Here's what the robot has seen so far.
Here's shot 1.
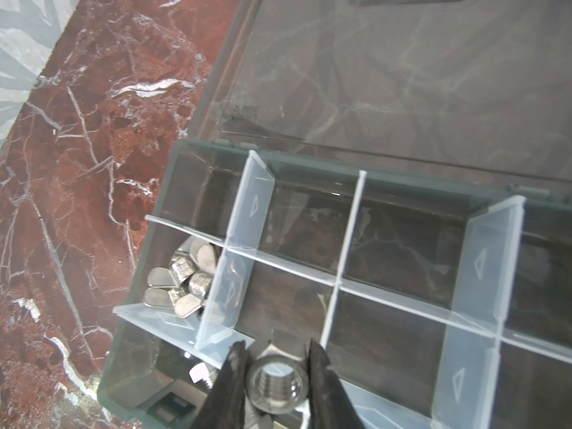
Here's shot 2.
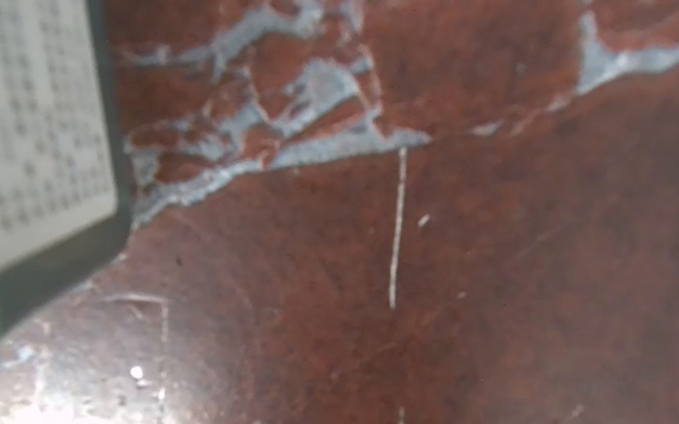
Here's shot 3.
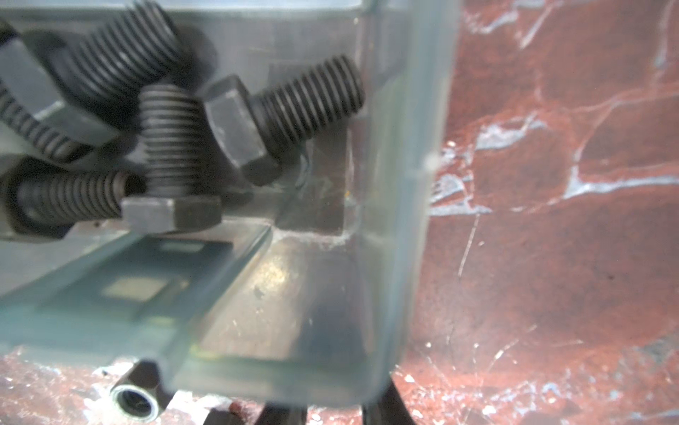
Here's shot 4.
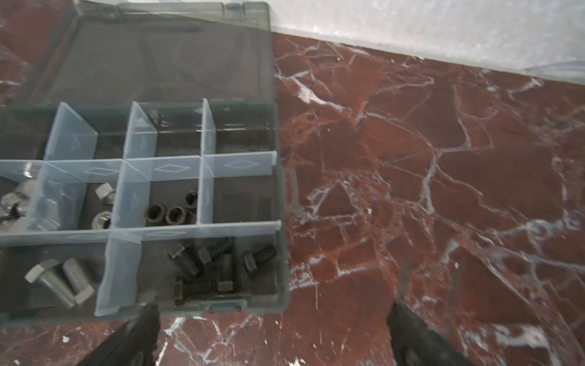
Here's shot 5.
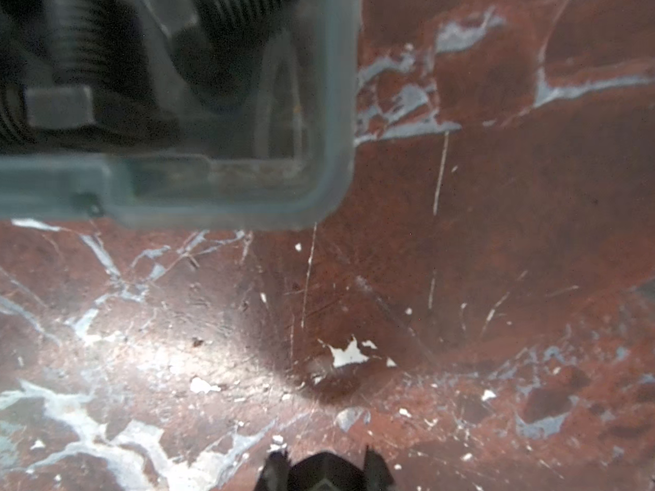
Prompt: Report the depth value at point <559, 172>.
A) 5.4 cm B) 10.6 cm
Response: B)

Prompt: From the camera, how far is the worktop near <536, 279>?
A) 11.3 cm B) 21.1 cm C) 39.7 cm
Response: A)

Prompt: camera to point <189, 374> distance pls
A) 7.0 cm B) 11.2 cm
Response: B)

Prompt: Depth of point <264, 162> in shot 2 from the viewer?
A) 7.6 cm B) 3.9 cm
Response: A)

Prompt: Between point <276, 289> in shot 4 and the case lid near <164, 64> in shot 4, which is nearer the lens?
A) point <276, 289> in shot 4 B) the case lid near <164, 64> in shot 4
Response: A)

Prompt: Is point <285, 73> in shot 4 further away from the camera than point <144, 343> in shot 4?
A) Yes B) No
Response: A)

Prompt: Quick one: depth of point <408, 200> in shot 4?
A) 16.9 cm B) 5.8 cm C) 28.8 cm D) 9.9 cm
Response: C)

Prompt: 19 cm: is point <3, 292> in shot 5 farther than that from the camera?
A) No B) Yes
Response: A)

